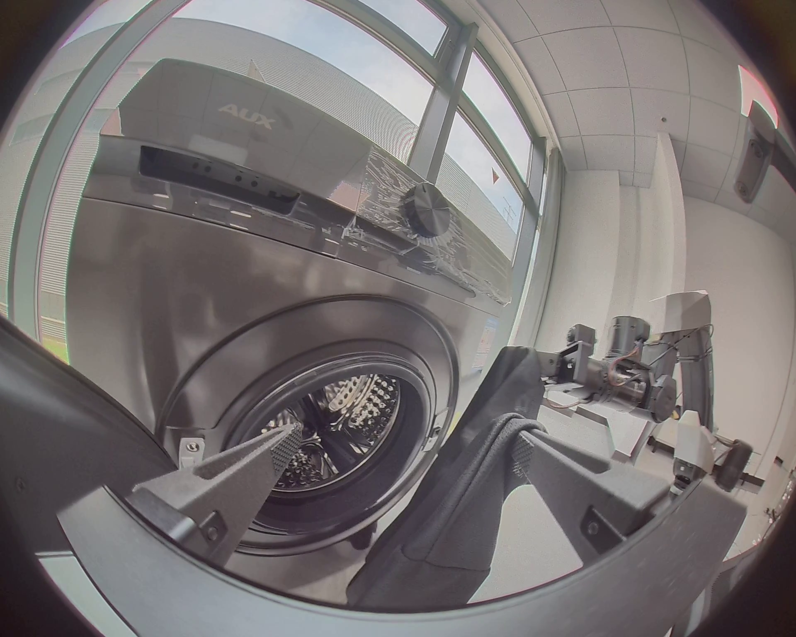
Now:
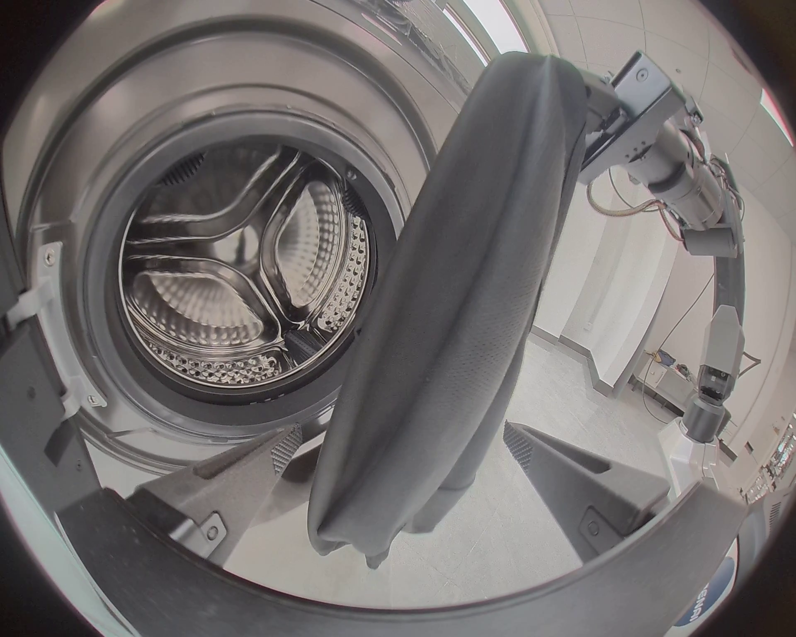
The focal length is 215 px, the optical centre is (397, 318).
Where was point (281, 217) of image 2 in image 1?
hidden
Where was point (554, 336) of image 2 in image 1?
[569, 407]
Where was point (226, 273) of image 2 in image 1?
hidden
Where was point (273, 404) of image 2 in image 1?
[324, 504]
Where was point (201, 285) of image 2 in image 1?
hidden
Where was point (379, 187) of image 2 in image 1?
[411, 379]
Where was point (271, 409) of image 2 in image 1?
[323, 508]
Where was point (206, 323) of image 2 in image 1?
hidden
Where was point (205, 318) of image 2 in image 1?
hidden
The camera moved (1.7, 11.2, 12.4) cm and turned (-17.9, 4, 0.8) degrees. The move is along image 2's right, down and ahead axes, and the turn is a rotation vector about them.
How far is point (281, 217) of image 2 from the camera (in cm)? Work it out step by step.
Same point in image 1: hidden, so can't triangulate
Depth ≈ 37.4 cm
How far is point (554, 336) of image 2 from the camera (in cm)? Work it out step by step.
Same point in image 1: (569, 407)
Lens distortion: too large to triangulate
Depth ≈ 195.2 cm
